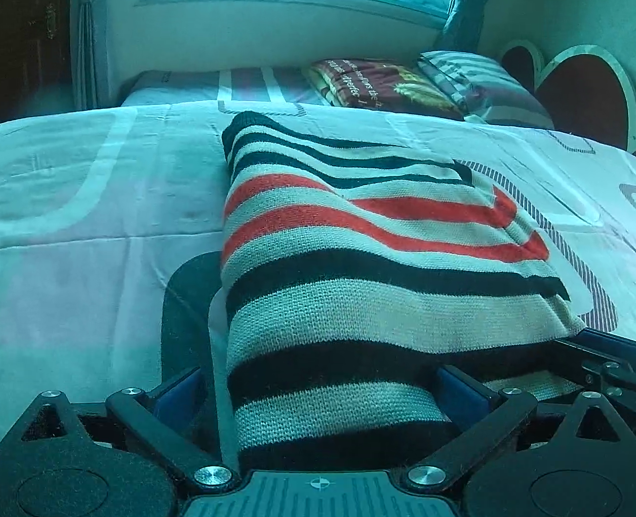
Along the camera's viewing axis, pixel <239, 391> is thirteen centimetres out.
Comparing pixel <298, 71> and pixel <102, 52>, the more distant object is pixel <298, 71>.
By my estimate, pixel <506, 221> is twenty-four centimetres from the camera.
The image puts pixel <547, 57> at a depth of one hundred forty-six centimetres.
